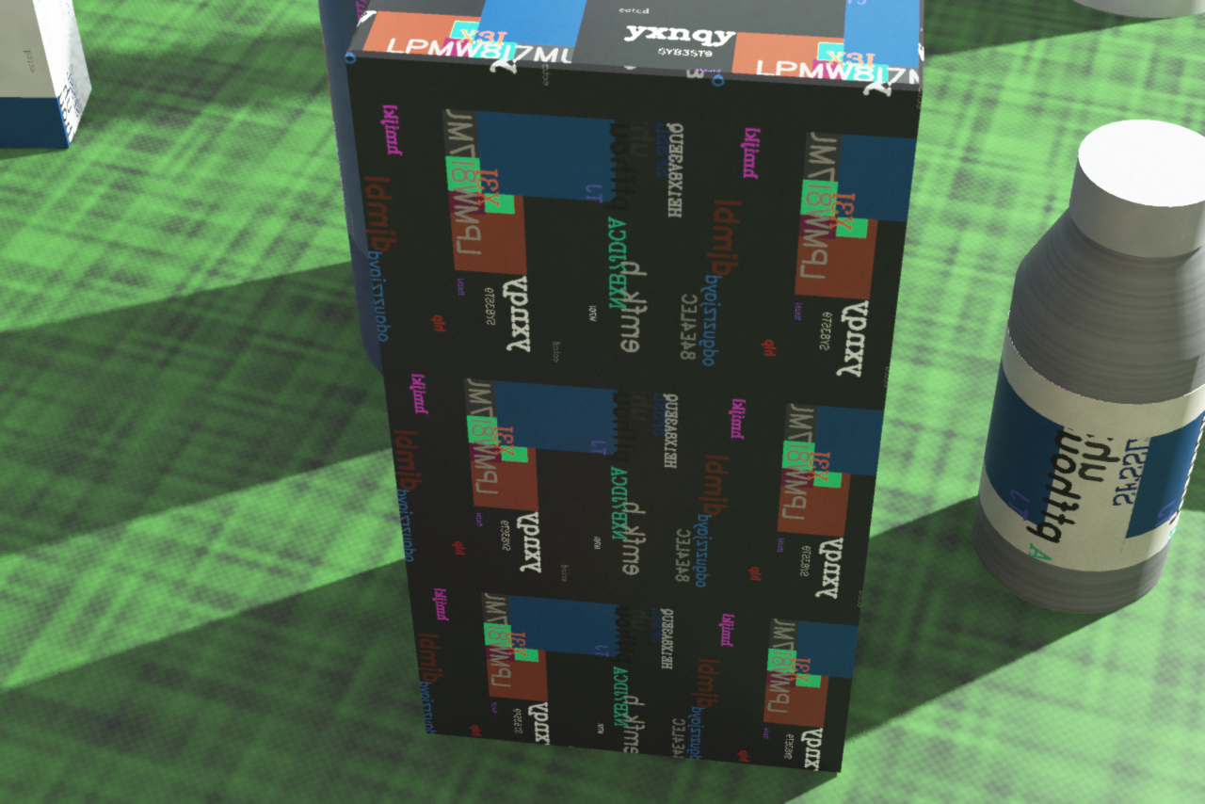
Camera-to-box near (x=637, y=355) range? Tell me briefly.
It's 0.35 meters away.
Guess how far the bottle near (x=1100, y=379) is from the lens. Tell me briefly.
Roughly 0.41 meters.
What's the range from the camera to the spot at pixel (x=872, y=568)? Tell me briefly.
About 0.47 meters.
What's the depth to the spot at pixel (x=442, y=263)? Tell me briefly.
About 0.34 meters.
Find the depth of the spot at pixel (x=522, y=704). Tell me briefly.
About 0.42 meters.
